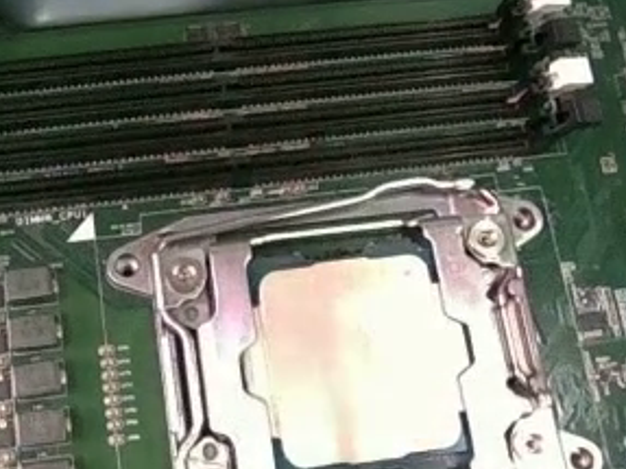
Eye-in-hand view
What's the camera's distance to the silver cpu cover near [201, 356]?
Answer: 18.5 cm.
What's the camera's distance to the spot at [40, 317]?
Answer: 18.1 cm.
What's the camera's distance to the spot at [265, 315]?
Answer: 18.8 cm.
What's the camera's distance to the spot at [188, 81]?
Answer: 20.5 cm.
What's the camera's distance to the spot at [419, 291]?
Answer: 19.5 cm.
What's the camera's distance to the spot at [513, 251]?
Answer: 20.4 cm.
